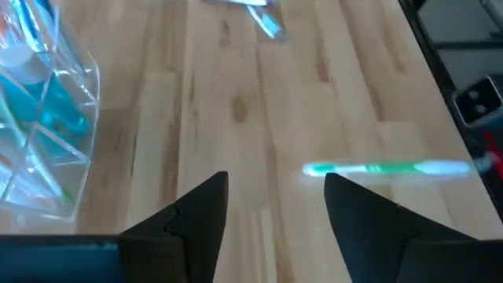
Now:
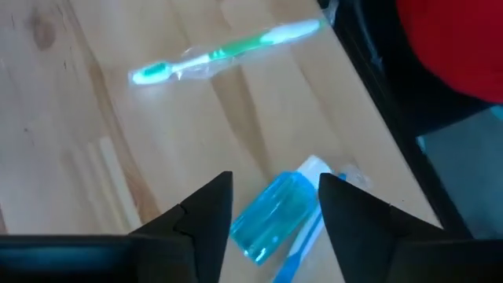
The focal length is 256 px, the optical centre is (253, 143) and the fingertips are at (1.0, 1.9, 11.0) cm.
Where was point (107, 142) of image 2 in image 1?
[267, 212]
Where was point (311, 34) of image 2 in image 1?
[460, 176]
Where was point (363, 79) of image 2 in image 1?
out of view
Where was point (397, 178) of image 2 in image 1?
out of view
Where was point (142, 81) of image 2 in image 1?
[311, 173]
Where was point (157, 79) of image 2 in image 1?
[322, 174]
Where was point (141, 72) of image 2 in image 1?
[313, 166]
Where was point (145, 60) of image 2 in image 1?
[312, 155]
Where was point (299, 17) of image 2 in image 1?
[449, 157]
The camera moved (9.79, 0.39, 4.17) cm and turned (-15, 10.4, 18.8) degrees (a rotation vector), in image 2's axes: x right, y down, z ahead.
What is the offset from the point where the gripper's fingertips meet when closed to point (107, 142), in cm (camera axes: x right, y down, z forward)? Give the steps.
In image 1: (267, 212)
Lens distortion: small
Without the rotation = (267, 212) rotated by (15, -10.4, -18.8) degrees = (231, 144)
Disparity in x = 231 - 107 = 124 px
Pixels from centre = 231 - 253 = -22 px
Depth = (focal length * move right - pixels from centre * move ahead) / disparity = (256 * 9.79 - (-22) * 4.17) / 124 = (2506.24 - (-91.74)) / 124 = 2597.98 / 124 = 21.0 cm
Right of the camera = (x - centre x) * depth / focal length = (107 - 253) * 21.0 / 256 = -12.0 cm
Down from the camera = (y - centre y) * depth / focal length = (142 - 143) * 21.0 / 256 = -0.1 cm
Offset = (right, down, depth) - fingertips = (-12.0, -0.1, 21.0) - (1.0, 1.9, 11.0) = (-13.0, -2.0, 10.0) cm
Between the fingers? no
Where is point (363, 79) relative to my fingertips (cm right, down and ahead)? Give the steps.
In image 1: out of view, so can't triangulate
Estimated depth ≈ 24.1 cm
Right of the camera ≈ 10.5 cm
Down from the camera ≈ -6.2 cm
Offset = (right, down, depth) - fingertips = (10.5, -6.2, 24.1) - (1.0, 1.9, 11.0) = (9.5, -8.1, 13.1) cm
Between the fingers? no
